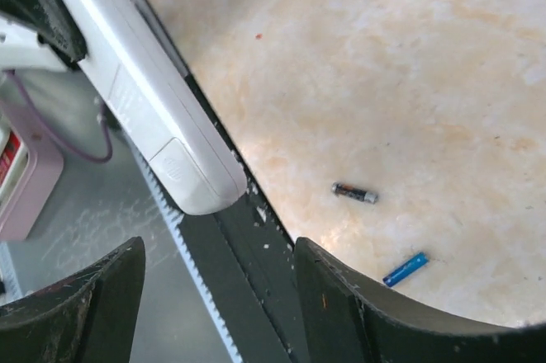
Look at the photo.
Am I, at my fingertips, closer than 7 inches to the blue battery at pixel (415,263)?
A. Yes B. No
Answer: B.
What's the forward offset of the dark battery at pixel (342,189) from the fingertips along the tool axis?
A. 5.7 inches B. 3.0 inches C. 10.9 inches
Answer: A.
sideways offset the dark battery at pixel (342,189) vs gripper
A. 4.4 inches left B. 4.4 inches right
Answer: B.
